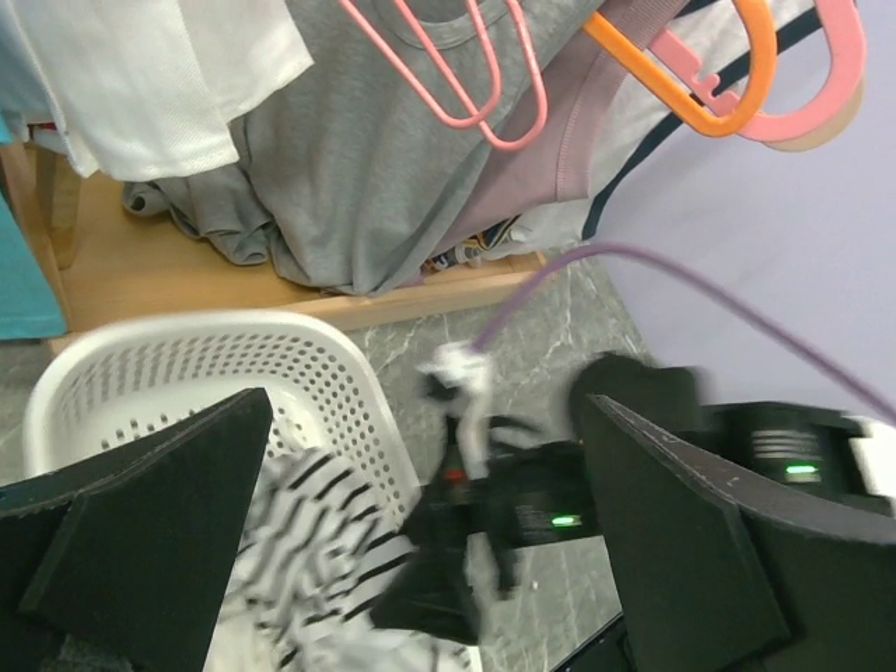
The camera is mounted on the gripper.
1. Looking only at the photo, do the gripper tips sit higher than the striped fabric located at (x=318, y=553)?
yes
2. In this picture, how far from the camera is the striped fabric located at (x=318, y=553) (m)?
~0.365 metres
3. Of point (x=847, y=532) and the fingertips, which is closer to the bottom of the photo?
point (x=847, y=532)
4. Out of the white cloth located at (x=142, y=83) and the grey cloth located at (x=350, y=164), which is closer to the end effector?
the white cloth
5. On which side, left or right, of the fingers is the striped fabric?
left
